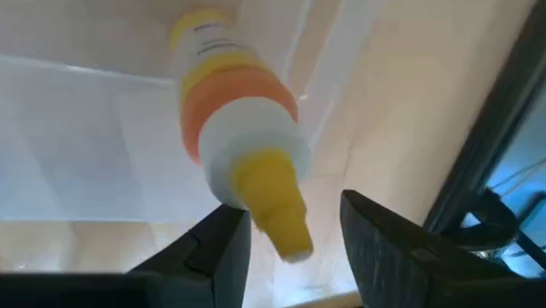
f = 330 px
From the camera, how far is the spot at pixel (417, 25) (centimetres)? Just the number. 17.9
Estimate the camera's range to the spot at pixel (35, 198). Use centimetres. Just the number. 18.3
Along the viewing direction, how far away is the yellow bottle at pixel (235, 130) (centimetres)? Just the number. 8.0
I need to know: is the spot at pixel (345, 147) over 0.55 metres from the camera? No
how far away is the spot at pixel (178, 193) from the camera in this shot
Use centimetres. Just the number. 21.0
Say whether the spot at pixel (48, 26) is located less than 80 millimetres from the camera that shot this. No
